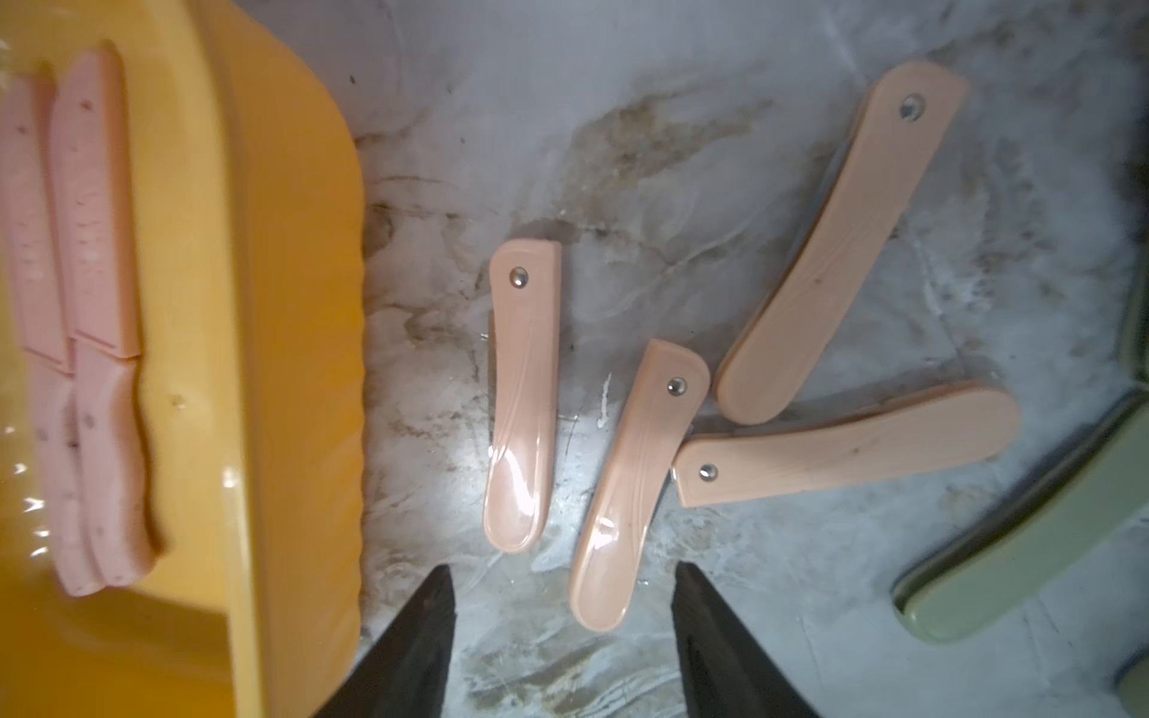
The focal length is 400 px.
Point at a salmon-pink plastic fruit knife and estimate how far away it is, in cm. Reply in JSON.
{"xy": [528, 260], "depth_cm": 11.9}
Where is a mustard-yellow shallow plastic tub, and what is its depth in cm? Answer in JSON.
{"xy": [233, 634], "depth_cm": 8.2}
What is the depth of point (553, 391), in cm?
13.0
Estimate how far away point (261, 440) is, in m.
0.078
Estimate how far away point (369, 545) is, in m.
0.155
